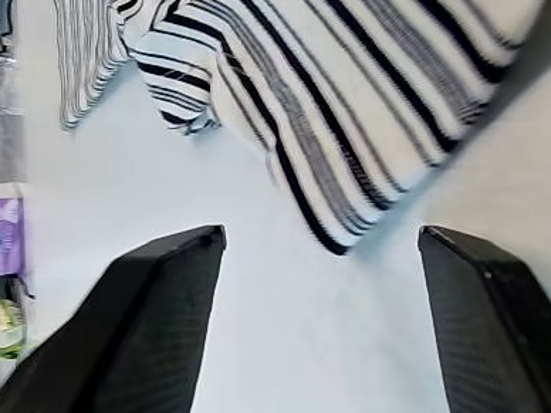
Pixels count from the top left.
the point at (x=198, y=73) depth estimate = 0.17 m
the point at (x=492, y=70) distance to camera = 0.08 m
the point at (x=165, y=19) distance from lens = 0.19 m
